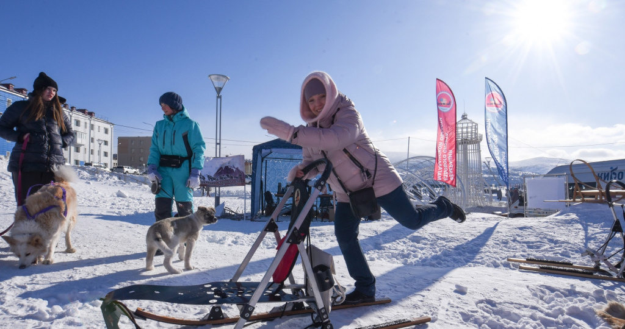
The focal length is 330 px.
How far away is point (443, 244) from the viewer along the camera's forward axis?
630cm

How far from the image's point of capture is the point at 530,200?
13102 millimetres

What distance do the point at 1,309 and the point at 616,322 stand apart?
13.9 ft

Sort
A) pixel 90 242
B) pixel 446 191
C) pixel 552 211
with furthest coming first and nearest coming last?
pixel 446 191 → pixel 552 211 → pixel 90 242

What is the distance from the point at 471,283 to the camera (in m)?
3.42

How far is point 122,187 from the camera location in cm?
2036

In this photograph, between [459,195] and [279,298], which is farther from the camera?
[459,195]

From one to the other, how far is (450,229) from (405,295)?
5.17 metres

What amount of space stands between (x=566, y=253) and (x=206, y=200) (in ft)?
54.7

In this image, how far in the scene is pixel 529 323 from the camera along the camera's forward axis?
241 centimetres

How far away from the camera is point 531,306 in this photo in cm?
271

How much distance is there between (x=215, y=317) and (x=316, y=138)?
4.58ft

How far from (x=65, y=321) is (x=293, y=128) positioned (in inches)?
74.6

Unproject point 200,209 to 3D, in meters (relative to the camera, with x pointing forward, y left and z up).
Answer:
(3.99, 1.35, -0.55)

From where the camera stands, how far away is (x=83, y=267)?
3.38 m

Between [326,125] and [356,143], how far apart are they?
267mm

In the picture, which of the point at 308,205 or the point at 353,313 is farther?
the point at 353,313

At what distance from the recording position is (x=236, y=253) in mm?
4883

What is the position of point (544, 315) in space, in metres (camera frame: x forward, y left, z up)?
(2.55, -1.80, -1.17)

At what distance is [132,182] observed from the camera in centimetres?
2441

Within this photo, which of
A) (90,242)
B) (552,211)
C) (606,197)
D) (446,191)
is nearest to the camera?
(606,197)

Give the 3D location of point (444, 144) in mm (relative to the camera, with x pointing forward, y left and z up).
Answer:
(11898, -4765, 737)

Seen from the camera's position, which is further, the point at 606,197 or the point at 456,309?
the point at 606,197
